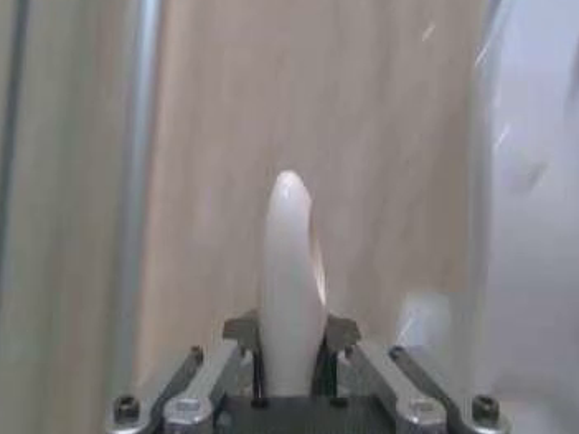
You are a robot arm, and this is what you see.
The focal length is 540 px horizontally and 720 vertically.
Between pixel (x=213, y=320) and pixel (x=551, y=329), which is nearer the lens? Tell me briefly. Going with pixel (x=551, y=329).
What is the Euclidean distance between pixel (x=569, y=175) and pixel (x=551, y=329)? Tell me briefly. About 0.108 metres, straight-line.
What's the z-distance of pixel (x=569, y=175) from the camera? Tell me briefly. The depth is 0.506 metres.
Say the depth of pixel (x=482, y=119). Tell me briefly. 0.527 metres from the camera.
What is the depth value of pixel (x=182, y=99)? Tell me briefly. 0.840 metres, roughly.
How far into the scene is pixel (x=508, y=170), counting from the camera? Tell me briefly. It's roughly 0.509 metres from the lens.
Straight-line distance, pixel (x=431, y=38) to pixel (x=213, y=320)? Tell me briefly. 0.479 metres or so.
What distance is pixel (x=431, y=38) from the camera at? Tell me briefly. Approximately 0.853 metres.
